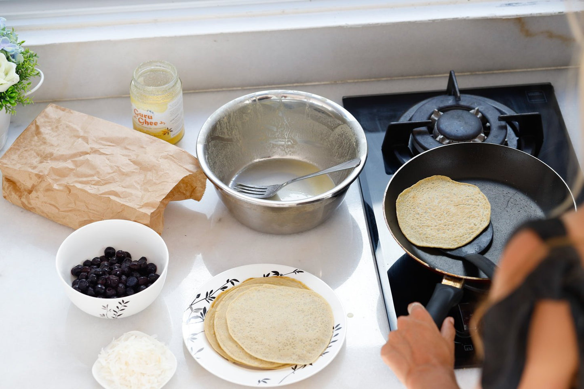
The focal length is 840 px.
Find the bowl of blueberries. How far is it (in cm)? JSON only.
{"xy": [112, 267], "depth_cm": 106.5}
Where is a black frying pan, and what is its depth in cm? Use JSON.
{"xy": [504, 193], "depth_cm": 120.2}
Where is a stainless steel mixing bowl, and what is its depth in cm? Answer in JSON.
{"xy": [279, 140], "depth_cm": 128.4}
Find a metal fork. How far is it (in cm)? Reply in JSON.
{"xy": [277, 187], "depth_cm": 118.0}
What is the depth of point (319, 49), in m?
1.345
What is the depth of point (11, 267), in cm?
111.8
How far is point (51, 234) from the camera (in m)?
1.156
